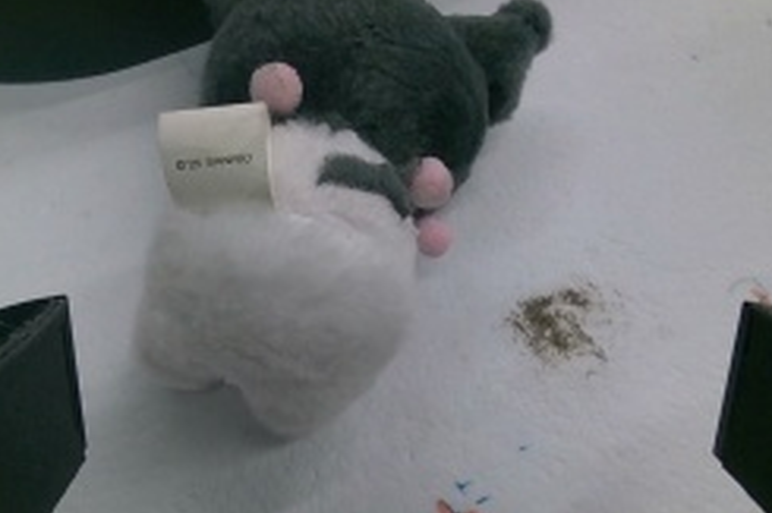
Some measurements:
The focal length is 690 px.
Prompt: If this photo were mirrored left to right, would the white label @ (212,140) end up on the right half?
Response: yes

Prompt: Which way should the gripper drift, left or right, to steer clear of the white label @ (212,140)?
Response: right

Prompt: If the wrist camera were rolled a half turn about its viewing axis before the shot, which side of the plush toy @ (278,300) would the grey plush @ (411,73) appear on, right or left?
Response: left

Prompt: To crop this photo so the plush toy @ (278,300) is cut out but the grey plush @ (411,73) stays in, which side should be trimmed: right or left?
Response: left

